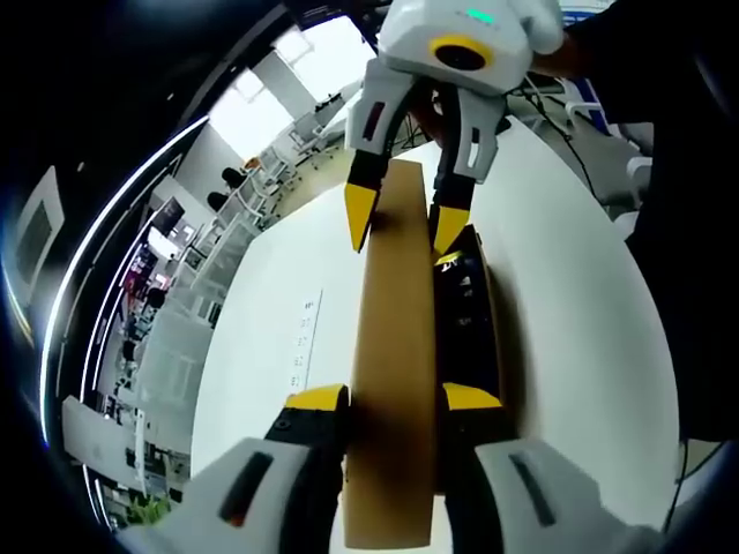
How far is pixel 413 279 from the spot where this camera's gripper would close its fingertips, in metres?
0.056

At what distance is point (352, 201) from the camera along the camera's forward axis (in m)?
0.154

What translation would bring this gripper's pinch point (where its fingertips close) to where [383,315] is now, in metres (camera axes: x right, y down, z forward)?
(0.001, -0.031, 0.004)

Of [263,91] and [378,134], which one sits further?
[263,91]

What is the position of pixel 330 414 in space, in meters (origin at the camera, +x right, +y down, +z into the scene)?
(-0.022, 0.053, 0.083)

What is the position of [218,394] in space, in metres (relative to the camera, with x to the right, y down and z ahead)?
(-0.491, 0.335, 0.528)

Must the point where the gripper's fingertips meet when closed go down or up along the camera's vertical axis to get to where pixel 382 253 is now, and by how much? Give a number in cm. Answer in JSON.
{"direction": "up", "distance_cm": 6.7}

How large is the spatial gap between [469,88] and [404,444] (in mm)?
200

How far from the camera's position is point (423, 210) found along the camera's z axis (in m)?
0.179

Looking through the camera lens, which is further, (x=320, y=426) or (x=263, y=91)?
(x=263, y=91)

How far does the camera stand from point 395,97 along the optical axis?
0.118 m

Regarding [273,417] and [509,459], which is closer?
[509,459]

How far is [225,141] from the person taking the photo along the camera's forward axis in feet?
13.034

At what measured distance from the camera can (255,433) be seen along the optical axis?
1.259ft

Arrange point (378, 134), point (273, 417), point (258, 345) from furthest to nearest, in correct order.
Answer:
point (258, 345) → point (273, 417) → point (378, 134)

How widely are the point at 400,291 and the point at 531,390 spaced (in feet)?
0.712

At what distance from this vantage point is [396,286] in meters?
0.139

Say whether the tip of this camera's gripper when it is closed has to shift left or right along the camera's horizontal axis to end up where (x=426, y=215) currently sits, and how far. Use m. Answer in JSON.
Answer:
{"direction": "right", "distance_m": 0.033}

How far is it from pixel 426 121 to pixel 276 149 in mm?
5091

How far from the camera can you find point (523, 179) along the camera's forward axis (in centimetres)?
39.3

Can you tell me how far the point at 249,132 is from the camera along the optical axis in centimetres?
399.8

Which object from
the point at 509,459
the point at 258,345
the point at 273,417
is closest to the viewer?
the point at 509,459

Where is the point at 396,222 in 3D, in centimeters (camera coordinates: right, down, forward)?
(0.7, -4.1, 17.1)

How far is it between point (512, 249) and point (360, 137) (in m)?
0.293

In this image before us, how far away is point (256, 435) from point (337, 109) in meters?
4.895

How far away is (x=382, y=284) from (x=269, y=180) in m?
4.450

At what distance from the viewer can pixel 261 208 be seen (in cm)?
327.5
